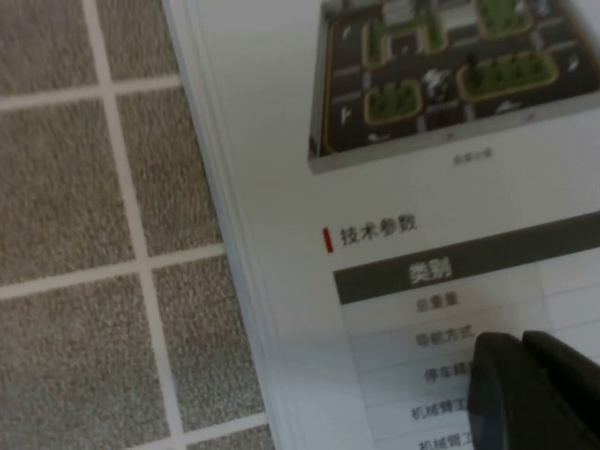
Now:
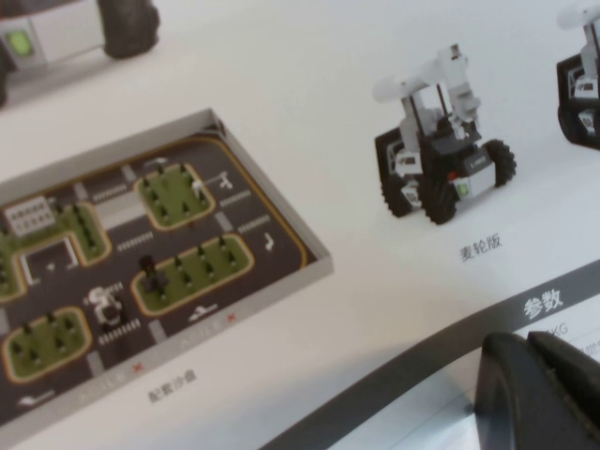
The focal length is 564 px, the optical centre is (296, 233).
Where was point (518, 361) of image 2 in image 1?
on the gripper
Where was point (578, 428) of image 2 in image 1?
on the gripper
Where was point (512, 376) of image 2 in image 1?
on the gripper
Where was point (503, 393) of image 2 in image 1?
on the gripper
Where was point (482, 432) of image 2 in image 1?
on the gripper
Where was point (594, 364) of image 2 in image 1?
on the gripper
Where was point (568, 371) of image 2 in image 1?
on the gripper
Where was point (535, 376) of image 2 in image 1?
on the gripper
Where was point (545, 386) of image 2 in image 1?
on the gripper
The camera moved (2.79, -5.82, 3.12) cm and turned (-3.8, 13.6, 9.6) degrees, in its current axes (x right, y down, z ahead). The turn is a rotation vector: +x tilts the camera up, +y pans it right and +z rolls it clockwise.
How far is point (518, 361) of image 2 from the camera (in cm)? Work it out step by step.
Match in image 1: it moves with the camera, so can't triangulate
Estimated depth ≈ 9.7 cm
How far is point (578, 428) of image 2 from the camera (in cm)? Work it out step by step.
Match in image 1: it moves with the camera, so can't triangulate
Estimated depth ≈ 7.8 cm
